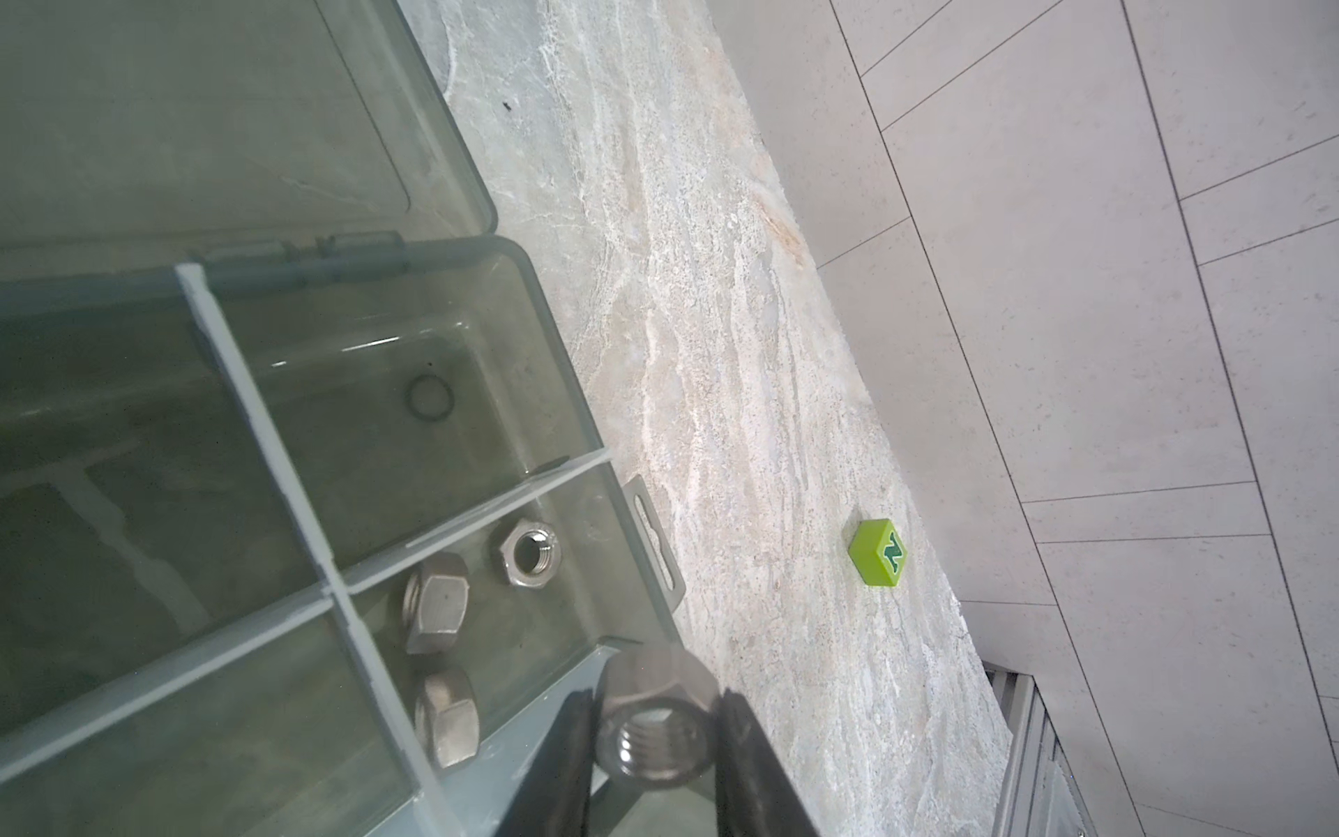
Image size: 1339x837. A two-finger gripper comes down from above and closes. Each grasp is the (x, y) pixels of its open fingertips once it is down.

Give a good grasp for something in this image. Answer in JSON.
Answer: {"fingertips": [[849, 515], [893, 589]]}

